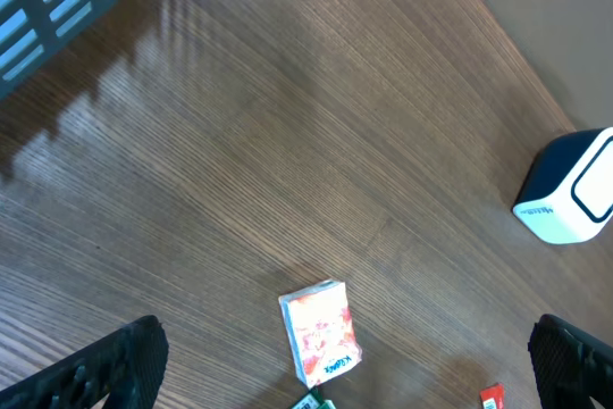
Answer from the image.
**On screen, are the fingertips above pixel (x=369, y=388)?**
yes

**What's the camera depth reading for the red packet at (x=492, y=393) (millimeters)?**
417 mm

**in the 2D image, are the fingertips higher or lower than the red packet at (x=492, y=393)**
higher

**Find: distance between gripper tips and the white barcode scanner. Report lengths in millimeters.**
394 mm

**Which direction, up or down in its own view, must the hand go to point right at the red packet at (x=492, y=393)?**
down

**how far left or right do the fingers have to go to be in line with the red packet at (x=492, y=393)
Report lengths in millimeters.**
right: 160 mm

